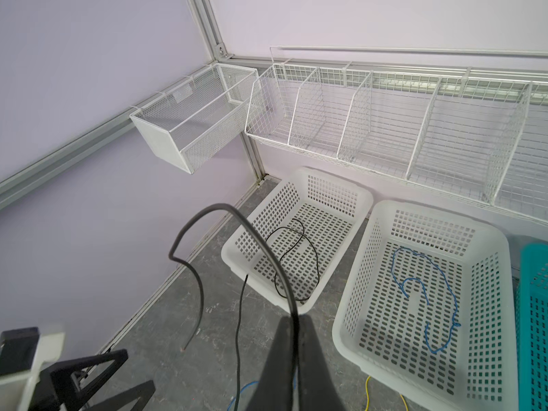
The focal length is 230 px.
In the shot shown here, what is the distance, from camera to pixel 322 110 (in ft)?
1.762

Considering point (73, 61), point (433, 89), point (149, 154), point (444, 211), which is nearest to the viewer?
point (433, 89)

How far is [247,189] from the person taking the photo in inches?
35.90

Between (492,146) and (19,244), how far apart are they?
0.867 m

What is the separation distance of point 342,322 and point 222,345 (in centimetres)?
29.5

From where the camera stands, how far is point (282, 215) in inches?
27.82

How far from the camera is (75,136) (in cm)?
47.9

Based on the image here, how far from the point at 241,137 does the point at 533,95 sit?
700 mm

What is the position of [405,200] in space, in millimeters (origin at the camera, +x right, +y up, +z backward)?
(339, 12, -565)

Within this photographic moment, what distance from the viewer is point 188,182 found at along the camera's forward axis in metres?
0.704

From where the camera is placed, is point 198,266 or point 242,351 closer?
point 242,351

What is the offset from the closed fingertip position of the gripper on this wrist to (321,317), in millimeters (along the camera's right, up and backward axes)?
(104, -193, -434)

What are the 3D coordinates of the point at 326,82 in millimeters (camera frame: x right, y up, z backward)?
(110, 241, -463)

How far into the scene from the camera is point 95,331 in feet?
2.094

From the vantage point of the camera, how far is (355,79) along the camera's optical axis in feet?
1.374

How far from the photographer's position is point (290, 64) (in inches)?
18.91

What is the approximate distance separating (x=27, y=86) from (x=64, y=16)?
0.414 feet

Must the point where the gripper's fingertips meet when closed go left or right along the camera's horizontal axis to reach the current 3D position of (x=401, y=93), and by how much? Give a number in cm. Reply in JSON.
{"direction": "right", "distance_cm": 23.2}

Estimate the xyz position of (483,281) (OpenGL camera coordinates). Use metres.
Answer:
(0.427, -0.144, -0.436)

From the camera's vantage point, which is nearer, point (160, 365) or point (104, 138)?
point (104, 138)

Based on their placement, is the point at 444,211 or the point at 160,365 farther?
the point at 160,365

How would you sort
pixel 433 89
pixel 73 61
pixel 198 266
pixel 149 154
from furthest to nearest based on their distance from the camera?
pixel 198 266 → pixel 149 154 → pixel 73 61 → pixel 433 89

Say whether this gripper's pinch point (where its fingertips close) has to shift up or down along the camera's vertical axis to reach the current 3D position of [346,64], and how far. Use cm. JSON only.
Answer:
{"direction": "up", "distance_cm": 30.0}

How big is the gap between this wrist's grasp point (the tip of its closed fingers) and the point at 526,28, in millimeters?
436

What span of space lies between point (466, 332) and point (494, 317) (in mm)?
69

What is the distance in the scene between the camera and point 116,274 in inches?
24.81

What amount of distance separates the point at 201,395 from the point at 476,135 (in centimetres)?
71.1
